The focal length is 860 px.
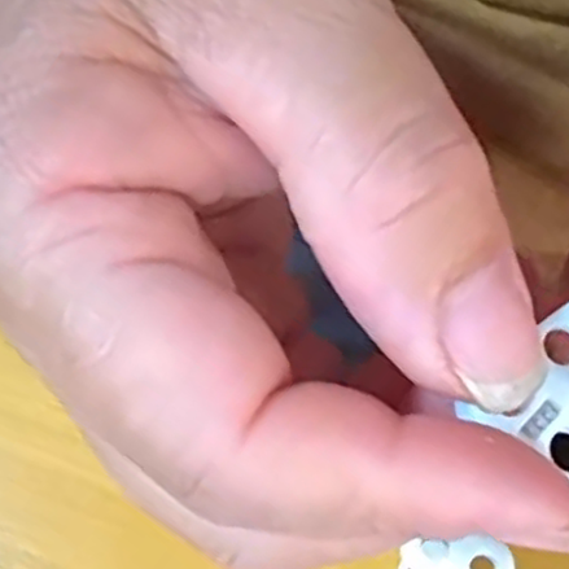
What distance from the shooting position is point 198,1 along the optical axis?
0.103 meters

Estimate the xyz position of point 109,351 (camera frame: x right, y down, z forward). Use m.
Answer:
(-0.018, 0.007, 0.091)

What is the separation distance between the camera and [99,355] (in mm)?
91

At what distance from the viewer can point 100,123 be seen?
100mm

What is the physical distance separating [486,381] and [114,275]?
0.143 ft

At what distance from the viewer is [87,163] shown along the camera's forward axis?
98 mm

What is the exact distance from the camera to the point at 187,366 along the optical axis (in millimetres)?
91

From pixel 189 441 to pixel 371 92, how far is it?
1.66 inches

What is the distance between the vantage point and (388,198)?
92 millimetres

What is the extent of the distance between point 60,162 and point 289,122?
0.026 m

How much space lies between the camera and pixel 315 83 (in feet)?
0.312

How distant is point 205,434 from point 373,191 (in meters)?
0.032

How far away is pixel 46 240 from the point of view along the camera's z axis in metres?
0.095

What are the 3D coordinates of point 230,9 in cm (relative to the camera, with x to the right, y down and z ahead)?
(-0.6, -3.1, 10.1)

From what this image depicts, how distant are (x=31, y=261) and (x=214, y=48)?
0.032m

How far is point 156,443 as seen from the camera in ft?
0.297

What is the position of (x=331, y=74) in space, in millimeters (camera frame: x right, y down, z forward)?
(5, -23, 95)

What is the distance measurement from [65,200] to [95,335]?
16 millimetres
